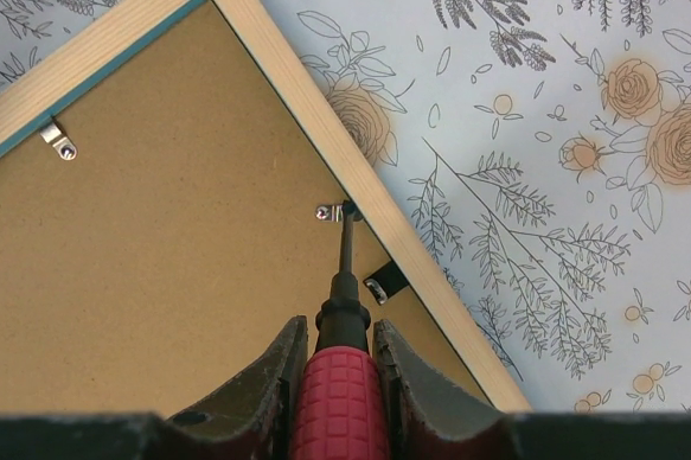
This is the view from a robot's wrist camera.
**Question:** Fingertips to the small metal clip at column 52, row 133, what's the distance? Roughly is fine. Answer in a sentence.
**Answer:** The fingertips are 154 mm from the small metal clip at column 52, row 133.

